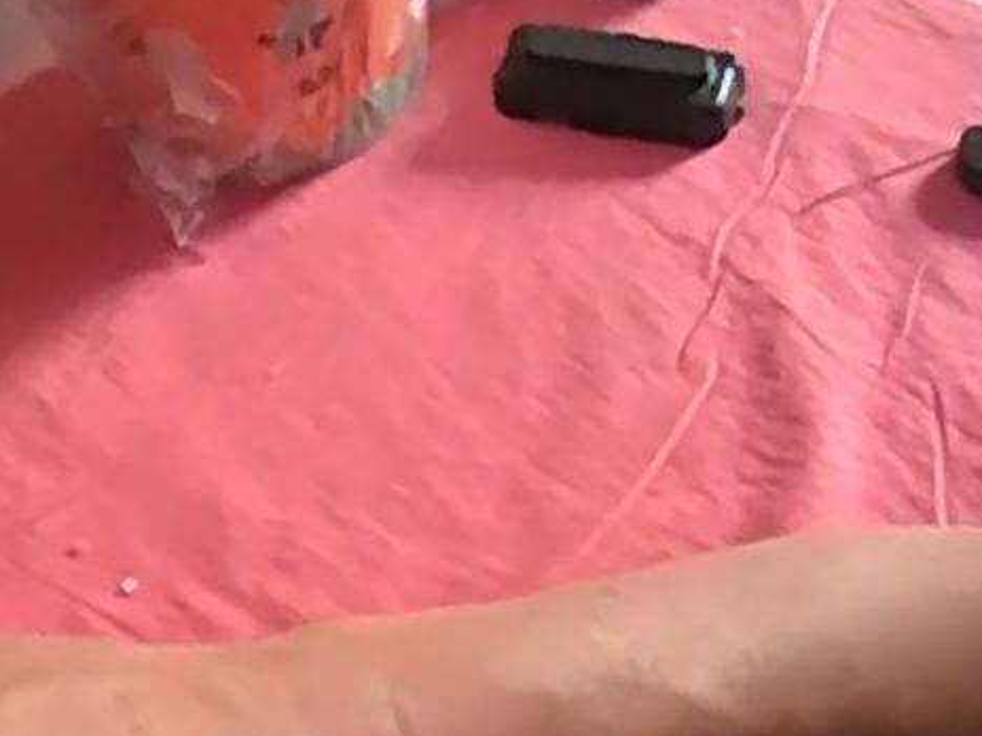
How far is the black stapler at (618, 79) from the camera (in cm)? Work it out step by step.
Endpoints: (499, 65), (742, 106)
Actual size ≈ 10.9 cm
Apparent size = √((742 - 499)² + (106 - 65)²) = 246 px
Focal length ≈ 1580 px
Depth = focal length × actual size / apparent size = 1580 × 10.9 / 246 = 70.0 cm
